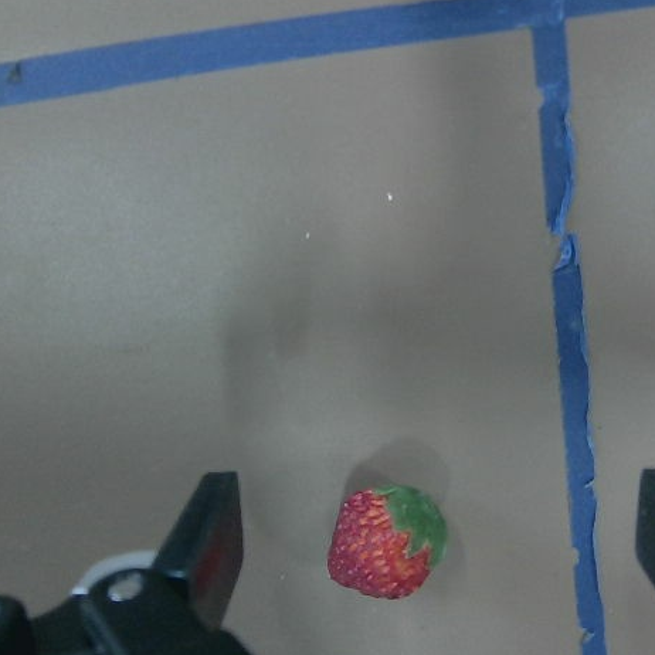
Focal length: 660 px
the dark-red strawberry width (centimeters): 3
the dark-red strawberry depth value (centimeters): 19
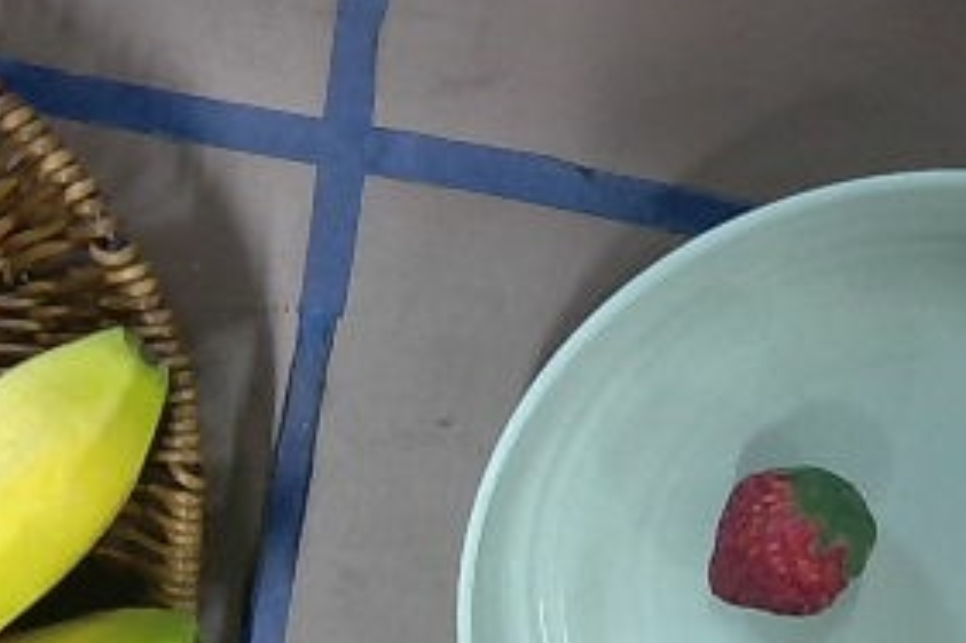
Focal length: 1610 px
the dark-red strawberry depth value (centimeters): 33
